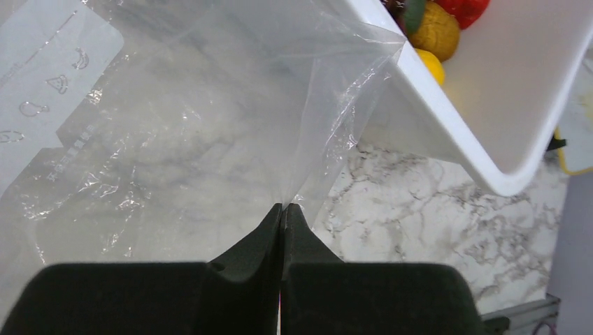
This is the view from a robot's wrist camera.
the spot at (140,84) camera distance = 215 mm
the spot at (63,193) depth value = 200 mm
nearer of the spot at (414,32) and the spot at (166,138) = The spot at (166,138)
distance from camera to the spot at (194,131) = 237 mm
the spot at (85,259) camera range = 212 mm
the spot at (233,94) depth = 249 mm
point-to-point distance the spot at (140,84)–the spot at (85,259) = 130 mm
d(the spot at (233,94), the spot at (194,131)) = 45 mm
